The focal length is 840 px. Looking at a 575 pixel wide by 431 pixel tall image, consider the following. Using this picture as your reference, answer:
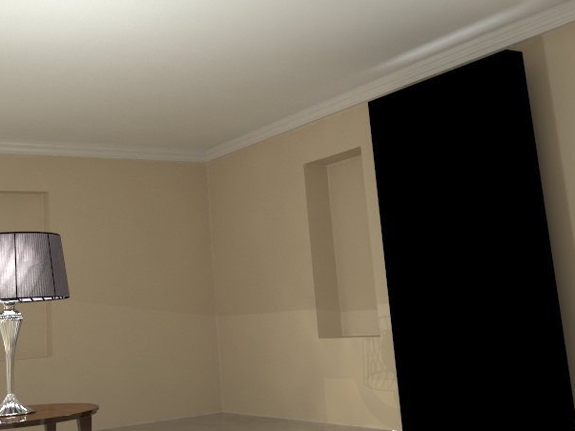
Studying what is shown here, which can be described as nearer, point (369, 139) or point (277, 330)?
point (369, 139)

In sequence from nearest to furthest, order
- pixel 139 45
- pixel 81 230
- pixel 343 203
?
pixel 139 45 < pixel 343 203 < pixel 81 230

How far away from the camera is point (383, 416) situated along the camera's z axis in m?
5.90

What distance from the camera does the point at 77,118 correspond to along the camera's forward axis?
20.6ft

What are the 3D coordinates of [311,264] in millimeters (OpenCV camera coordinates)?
(179, 372, 6557)

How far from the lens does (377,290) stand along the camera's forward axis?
5.94 metres

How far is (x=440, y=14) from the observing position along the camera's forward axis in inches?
183

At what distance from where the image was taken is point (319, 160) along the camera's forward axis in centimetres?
653

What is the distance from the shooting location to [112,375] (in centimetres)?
707

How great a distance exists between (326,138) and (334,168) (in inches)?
14.7

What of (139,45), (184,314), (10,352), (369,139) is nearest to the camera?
(10,352)

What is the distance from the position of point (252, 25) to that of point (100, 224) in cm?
319

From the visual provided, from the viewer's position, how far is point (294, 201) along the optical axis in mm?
6737

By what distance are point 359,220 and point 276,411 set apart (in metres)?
1.73

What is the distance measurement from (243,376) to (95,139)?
2376 mm

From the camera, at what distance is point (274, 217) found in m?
6.97

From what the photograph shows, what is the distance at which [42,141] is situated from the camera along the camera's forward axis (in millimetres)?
6940

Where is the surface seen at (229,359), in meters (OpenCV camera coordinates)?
(-0.52, 1.26, 7.54)

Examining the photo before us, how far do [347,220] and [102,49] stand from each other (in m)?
2.58

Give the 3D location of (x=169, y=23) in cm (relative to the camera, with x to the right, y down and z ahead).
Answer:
(-63, -102, 440)

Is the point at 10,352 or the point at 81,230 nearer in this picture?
the point at 10,352

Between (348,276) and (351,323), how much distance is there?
0.36m

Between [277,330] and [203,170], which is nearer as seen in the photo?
[277,330]
